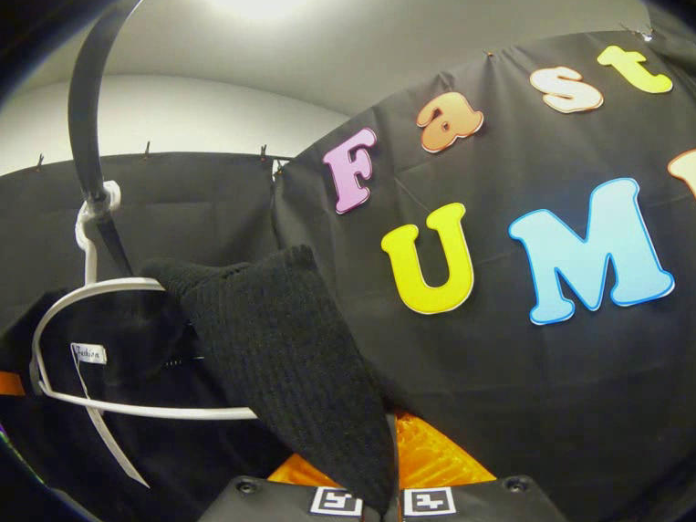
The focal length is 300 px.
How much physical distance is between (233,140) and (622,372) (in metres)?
3.241

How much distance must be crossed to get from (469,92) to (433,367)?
939mm

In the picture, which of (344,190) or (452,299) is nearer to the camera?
(452,299)

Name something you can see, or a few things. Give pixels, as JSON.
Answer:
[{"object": "knit garment", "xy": [287, 357]}, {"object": "hanger", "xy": [90, 288]}, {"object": "rail", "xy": [88, 128]}, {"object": "white tag", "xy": [88, 353]}]

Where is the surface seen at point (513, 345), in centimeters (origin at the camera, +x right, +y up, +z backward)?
(37.8, -21.8, -56.9)

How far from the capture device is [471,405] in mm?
612

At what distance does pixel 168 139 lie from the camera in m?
1.899

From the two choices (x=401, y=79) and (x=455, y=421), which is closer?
(x=455, y=421)

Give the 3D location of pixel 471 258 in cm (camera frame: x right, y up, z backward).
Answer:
(30.3, 1.0, -67.7)

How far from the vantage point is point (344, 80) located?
236.9 centimetres

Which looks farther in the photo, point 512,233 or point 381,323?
point 381,323

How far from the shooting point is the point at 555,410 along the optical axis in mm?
454

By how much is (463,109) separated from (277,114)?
2621 millimetres

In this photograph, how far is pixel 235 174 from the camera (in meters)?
1.220

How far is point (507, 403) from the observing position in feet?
1.792

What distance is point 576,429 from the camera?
39.5 cm

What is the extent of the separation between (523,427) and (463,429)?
6.60 inches

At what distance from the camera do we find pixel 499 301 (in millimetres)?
611
